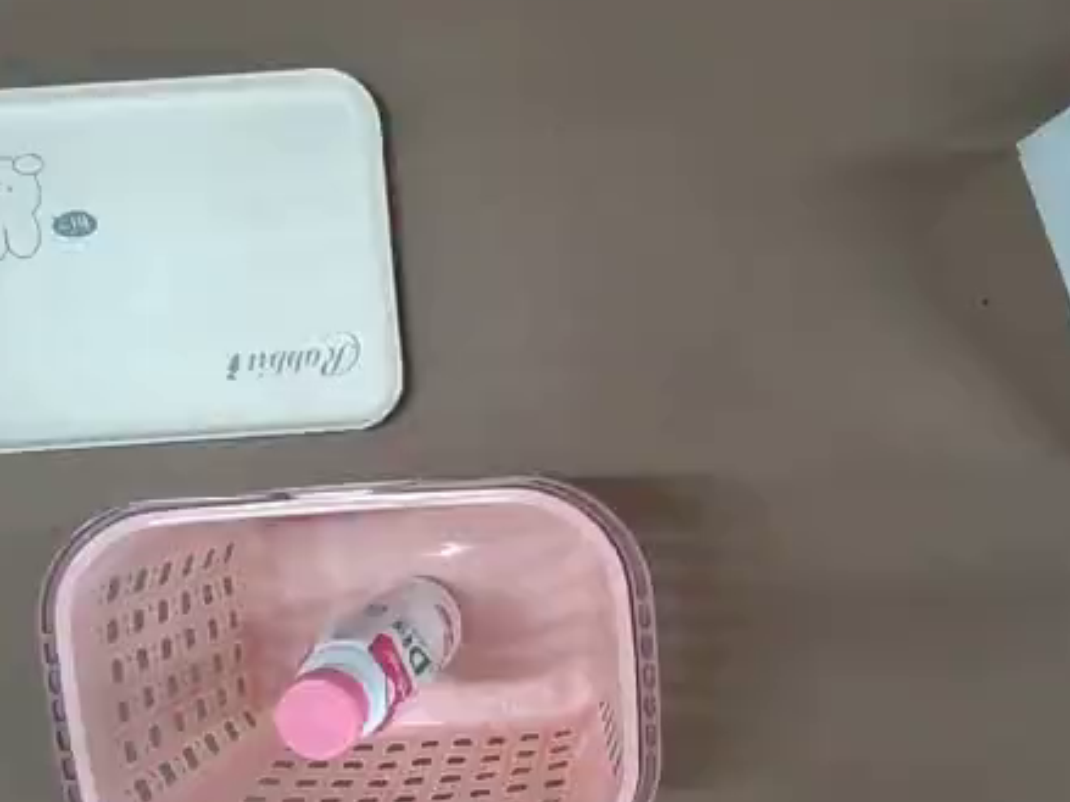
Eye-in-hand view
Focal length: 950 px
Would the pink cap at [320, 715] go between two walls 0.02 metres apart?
no
